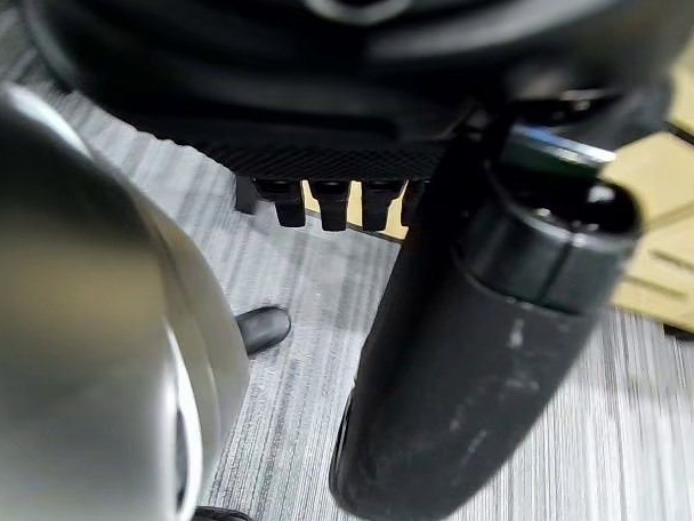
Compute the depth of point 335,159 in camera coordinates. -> 7.3 cm.
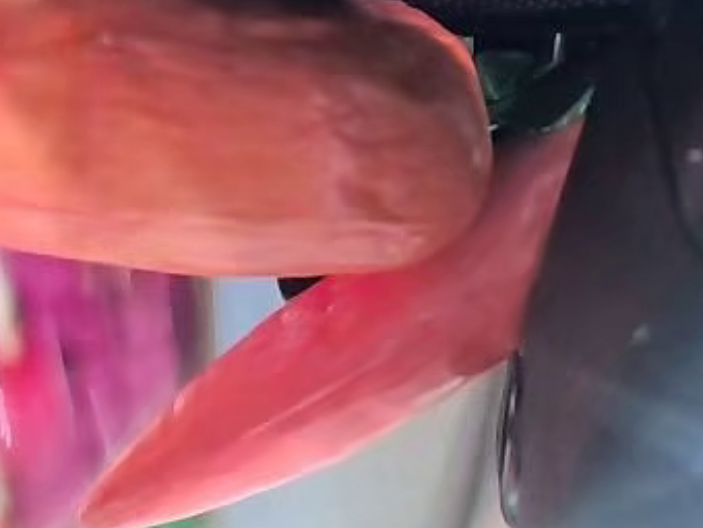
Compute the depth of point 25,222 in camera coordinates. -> 9.9 cm.
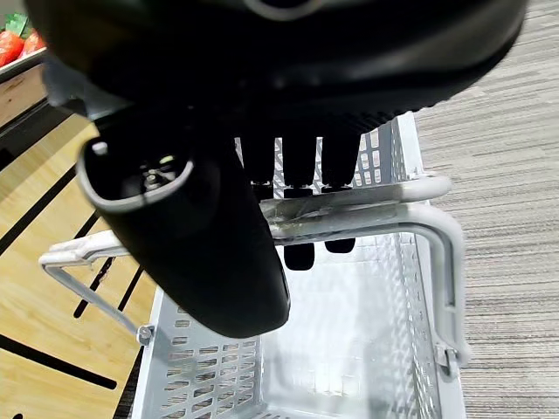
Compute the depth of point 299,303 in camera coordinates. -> 42.2 cm.
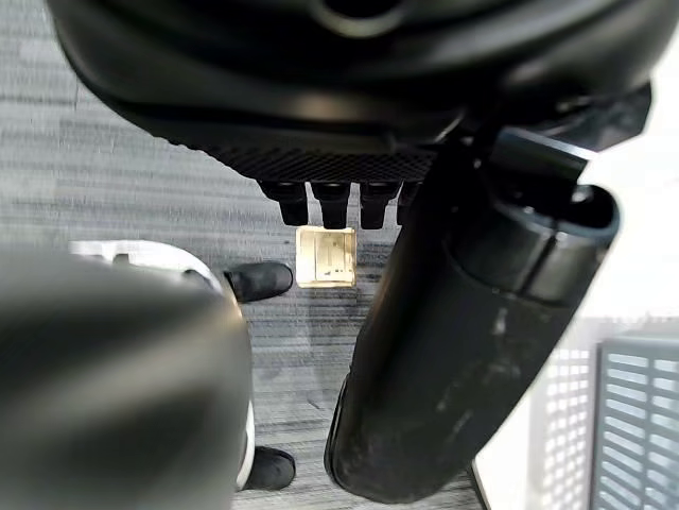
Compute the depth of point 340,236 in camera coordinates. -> 61.8 cm.
